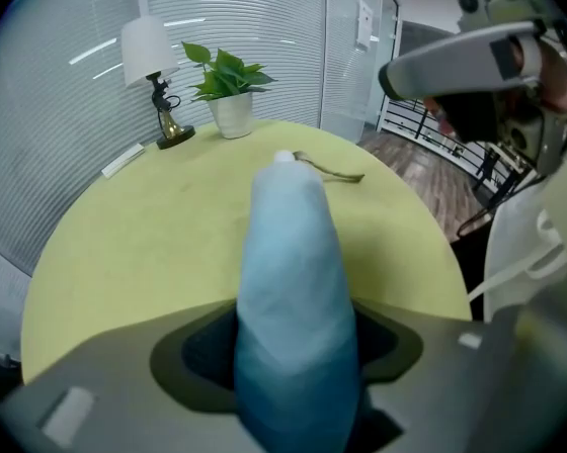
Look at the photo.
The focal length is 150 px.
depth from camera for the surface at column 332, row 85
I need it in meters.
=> I'd estimate 0.986m.
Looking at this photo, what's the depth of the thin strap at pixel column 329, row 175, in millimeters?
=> I'd estimate 214mm.
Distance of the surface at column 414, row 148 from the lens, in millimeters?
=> Somewhere near 2073mm.
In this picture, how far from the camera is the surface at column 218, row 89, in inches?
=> About 8.6in.
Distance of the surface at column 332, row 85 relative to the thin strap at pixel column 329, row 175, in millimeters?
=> I get 1416mm.
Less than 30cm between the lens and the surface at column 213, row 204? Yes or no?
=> Yes.
